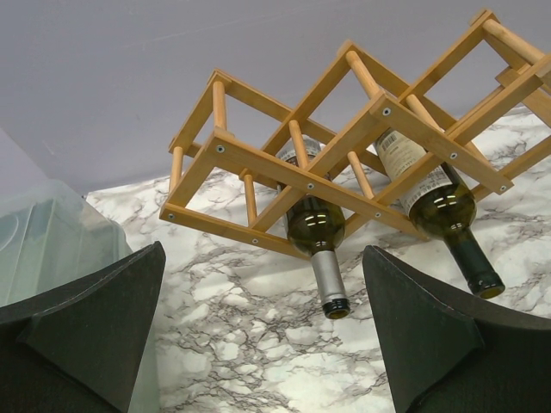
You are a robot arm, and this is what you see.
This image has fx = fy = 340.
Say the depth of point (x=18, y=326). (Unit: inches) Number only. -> 2.6
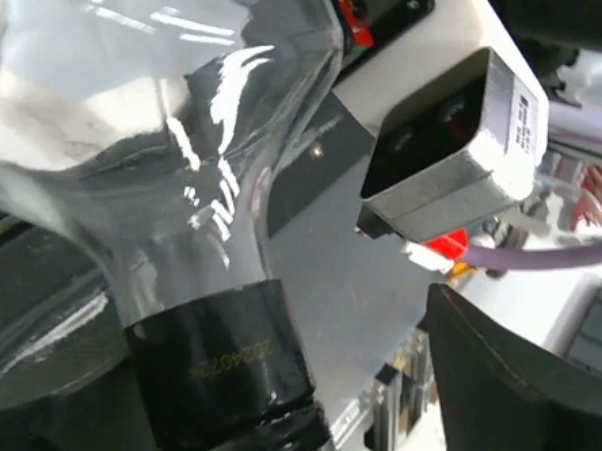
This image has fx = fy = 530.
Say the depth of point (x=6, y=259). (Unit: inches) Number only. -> 10.6
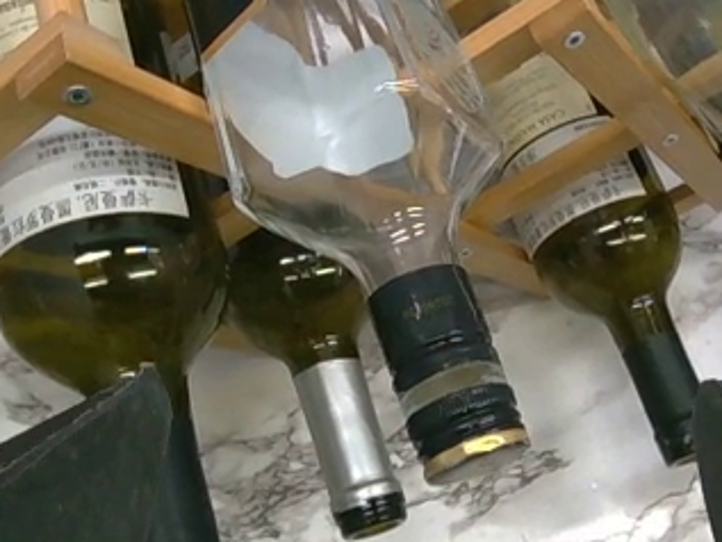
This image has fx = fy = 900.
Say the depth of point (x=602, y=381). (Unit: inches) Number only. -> 19.0
